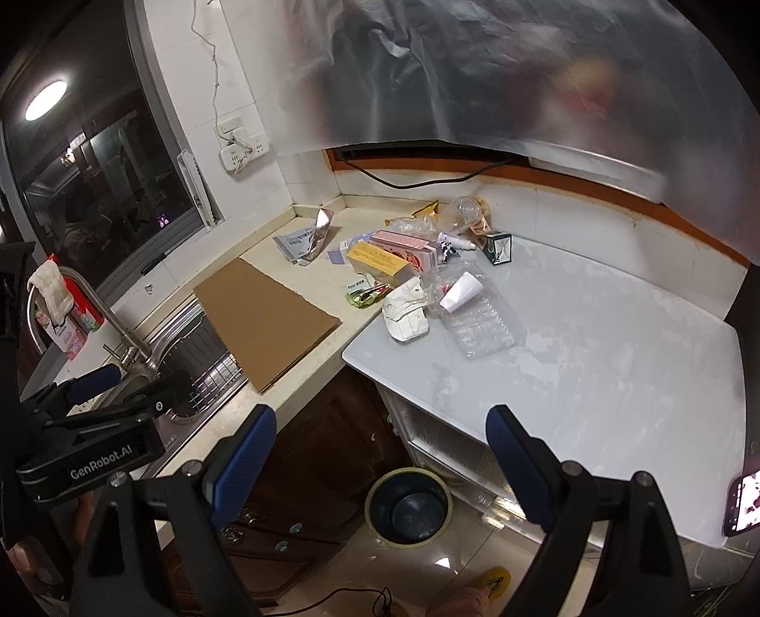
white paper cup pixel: column 459, row 294
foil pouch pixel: column 309, row 238
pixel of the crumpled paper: column 404, row 313
